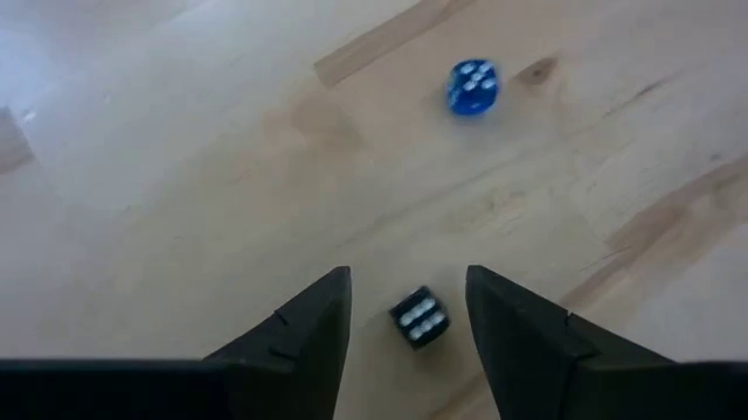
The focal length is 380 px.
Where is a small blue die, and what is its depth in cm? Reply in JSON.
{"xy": [473, 86], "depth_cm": 12.1}
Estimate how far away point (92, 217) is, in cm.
12.3
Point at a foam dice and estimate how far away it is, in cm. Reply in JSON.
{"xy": [418, 313], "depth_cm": 10.8}
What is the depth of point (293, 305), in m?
0.079
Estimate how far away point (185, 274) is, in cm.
12.0
